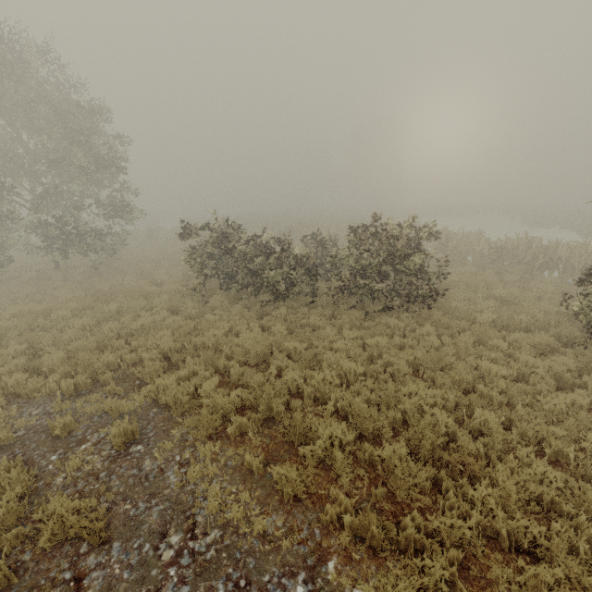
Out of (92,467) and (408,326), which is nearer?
(92,467)

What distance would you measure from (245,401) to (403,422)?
338cm

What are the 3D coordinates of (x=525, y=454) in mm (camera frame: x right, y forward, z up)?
(3828, 4930, -2642)

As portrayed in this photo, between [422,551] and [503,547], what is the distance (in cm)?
107

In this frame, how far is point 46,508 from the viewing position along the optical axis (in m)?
4.38

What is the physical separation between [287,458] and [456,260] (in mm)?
16267

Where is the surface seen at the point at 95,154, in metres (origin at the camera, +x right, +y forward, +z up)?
(-10.43, 15.42, 7.40)

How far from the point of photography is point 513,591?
3.33 m

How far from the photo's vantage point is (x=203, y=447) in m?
5.54

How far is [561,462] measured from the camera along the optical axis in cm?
505

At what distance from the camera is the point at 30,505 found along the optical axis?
15.1 ft

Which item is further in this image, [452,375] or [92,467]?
[452,375]

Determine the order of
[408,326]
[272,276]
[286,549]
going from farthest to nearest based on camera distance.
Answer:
1. [272,276]
2. [408,326]
3. [286,549]

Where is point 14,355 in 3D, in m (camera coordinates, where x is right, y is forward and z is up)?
(-8.28, 8.70, -1.75)

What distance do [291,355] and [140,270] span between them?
1392 cm

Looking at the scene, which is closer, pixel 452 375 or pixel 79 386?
pixel 452 375

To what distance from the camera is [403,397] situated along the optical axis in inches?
243

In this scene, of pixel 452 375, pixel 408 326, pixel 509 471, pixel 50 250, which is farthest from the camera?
pixel 50 250

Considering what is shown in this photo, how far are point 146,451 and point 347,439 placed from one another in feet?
12.3

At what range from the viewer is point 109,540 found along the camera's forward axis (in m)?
4.14

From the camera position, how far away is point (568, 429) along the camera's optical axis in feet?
17.9

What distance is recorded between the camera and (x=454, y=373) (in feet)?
21.8

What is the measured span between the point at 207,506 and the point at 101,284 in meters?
14.5
